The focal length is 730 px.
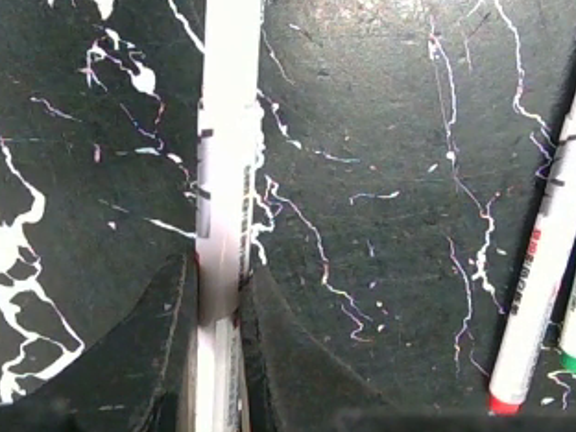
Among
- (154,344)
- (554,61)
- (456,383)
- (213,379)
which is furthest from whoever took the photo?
(456,383)

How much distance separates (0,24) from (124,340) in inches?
3.83

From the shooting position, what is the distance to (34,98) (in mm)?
170

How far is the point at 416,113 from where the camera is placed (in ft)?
0.596

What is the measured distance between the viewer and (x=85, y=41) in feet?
0.537

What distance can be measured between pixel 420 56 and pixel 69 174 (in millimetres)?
92

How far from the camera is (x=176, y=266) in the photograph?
0.136 metres

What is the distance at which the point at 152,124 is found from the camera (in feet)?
0.581

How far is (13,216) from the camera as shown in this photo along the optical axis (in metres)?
0.188

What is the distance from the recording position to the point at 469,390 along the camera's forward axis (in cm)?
23.7

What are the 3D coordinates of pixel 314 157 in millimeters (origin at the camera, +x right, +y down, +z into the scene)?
(7, -15, 186)

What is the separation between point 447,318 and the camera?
0.220 meters

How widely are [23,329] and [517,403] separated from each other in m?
0.151

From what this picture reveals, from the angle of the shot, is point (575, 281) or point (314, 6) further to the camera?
point (575, 281)

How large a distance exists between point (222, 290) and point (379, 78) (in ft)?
0.229

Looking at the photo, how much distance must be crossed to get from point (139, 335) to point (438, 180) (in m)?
0.113

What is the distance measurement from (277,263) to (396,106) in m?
0.055

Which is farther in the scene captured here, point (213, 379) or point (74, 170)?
point (74, 170)

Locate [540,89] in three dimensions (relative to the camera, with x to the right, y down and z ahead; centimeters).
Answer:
(6.1, -3.1, 18.1)

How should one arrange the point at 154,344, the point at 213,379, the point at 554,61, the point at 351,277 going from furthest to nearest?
the point at 351,277
the point at 554,61
the point at 213,379
the point at 154,344

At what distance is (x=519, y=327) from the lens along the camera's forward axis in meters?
0.214

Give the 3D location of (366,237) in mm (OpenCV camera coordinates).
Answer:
(21, 6, 201)

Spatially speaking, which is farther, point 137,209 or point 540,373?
point 540,373
